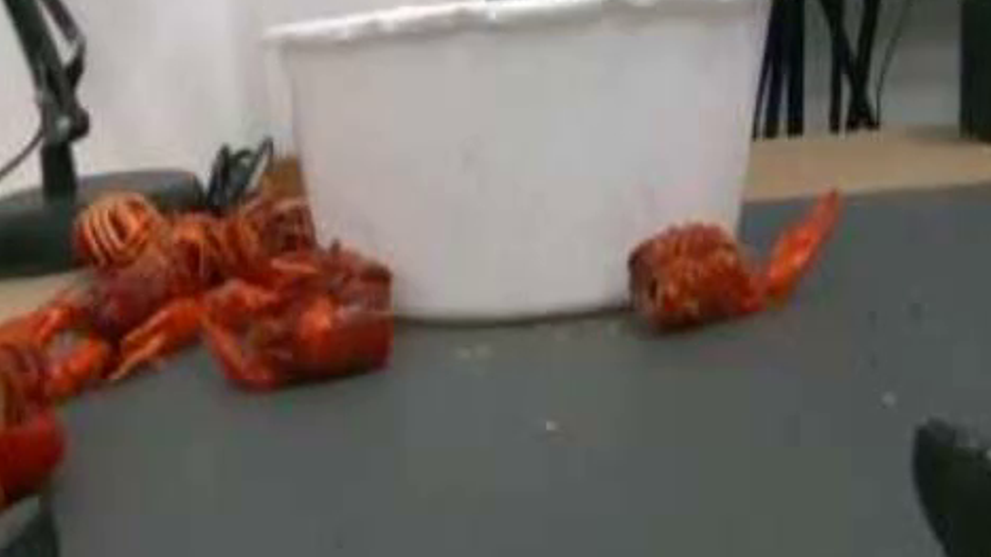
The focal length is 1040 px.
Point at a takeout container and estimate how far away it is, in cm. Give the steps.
Position in the image: (496, 145)
Edges: (306, 180), (750, 131)
Span in the image = √((750 − 306)² + (180 − 131)²) = 447 px
True span ≈ 17.8 cm
Depth = focal length × true span ÷ span in the image = 1040 × 17.8 ÷ 447 = 41.4 cm
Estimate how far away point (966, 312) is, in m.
0.363
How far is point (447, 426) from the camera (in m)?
0.319
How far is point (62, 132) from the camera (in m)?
0.643
